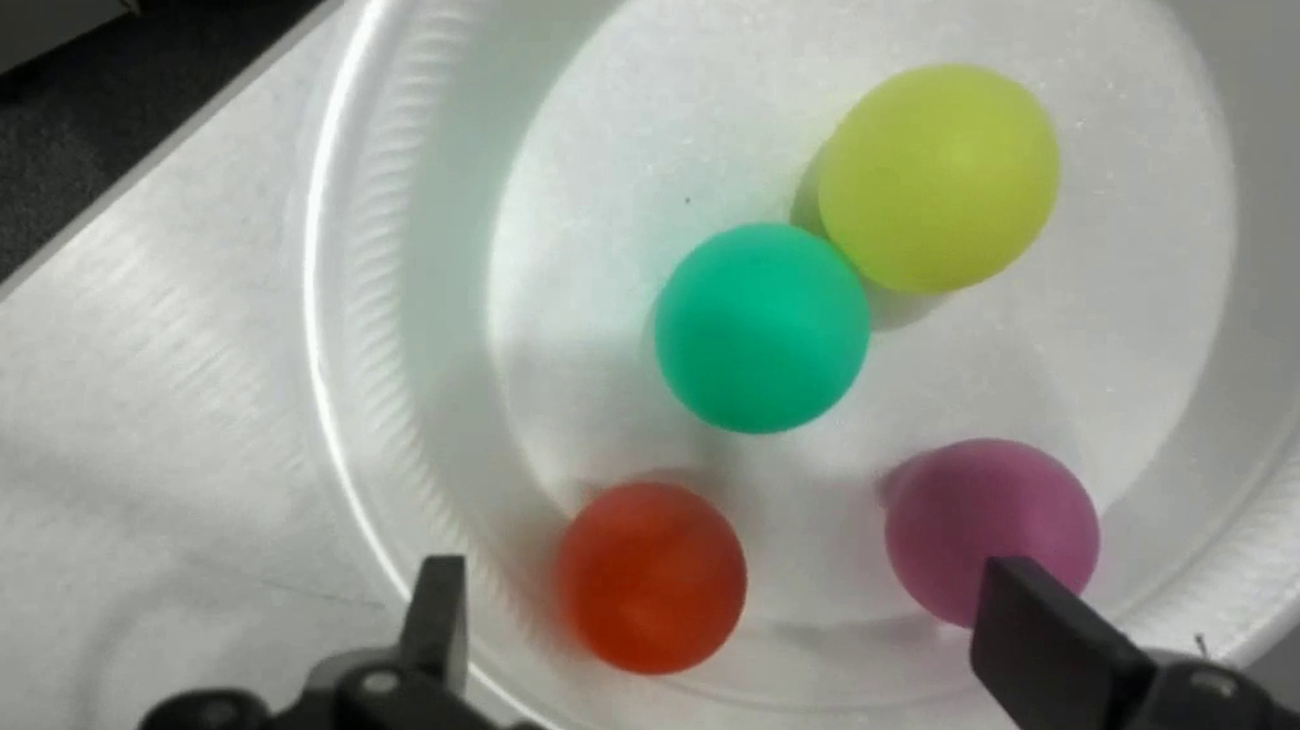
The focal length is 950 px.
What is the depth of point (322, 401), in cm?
18.2
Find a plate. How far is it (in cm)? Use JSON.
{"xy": [376, 259], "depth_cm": 17.8}
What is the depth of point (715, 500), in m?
0.217
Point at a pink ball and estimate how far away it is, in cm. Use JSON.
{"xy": [981, 528], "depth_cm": 18.0}
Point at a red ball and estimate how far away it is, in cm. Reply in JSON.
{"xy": [653, 577], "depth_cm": 18.8}
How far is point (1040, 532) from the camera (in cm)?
17.6
